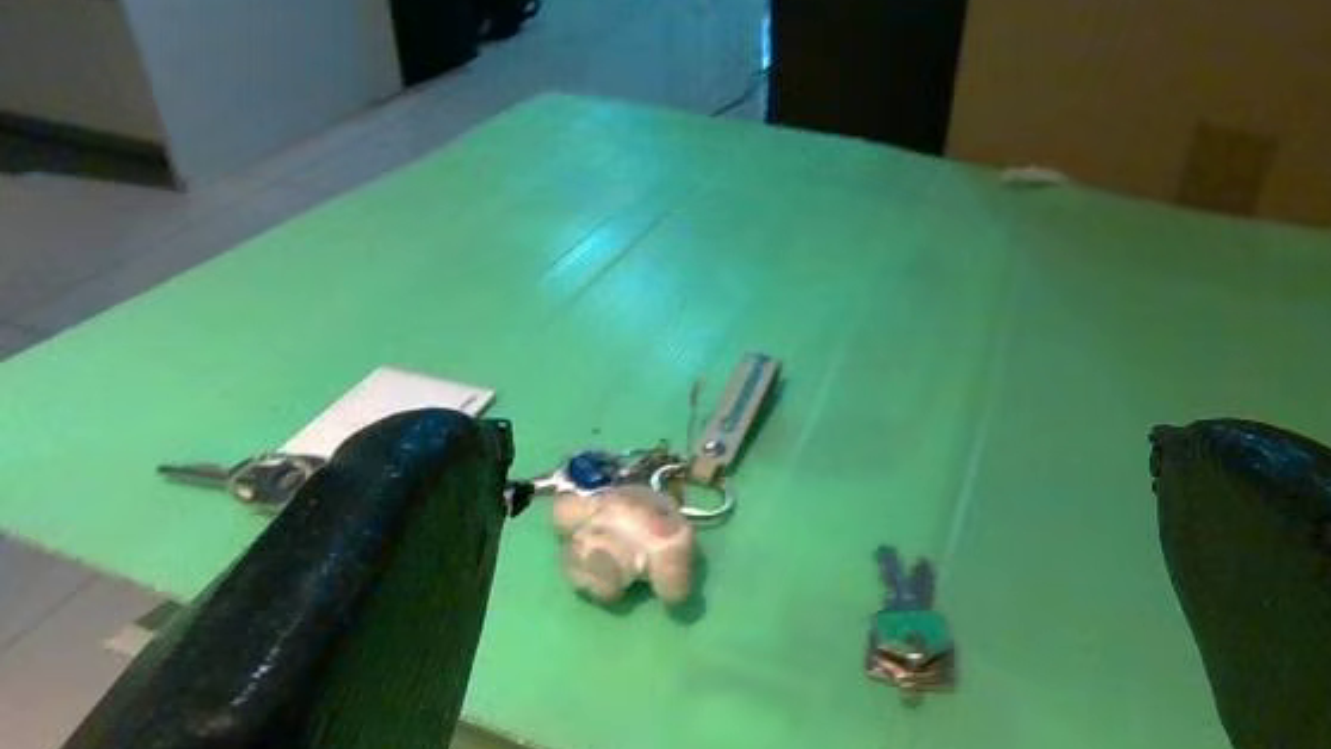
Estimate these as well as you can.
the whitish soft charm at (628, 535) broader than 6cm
no
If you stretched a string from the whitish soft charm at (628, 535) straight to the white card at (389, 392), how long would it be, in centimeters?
approx 13.6cm
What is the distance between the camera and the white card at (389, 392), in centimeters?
36.6cm or so.
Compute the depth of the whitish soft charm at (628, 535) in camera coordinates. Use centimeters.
Somewhere near 28.5cm.
